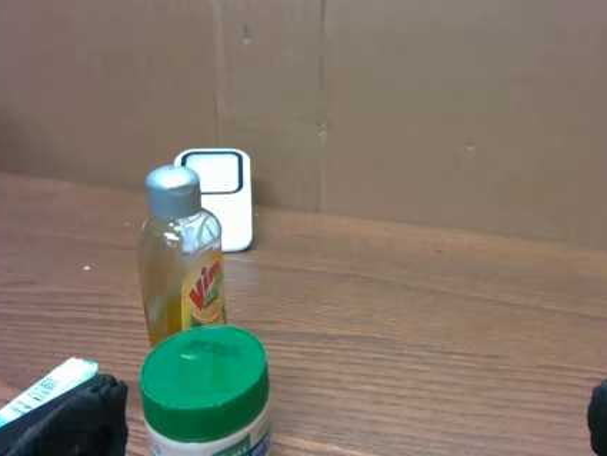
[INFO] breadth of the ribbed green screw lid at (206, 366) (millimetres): 62
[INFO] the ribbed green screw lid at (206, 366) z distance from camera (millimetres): 246
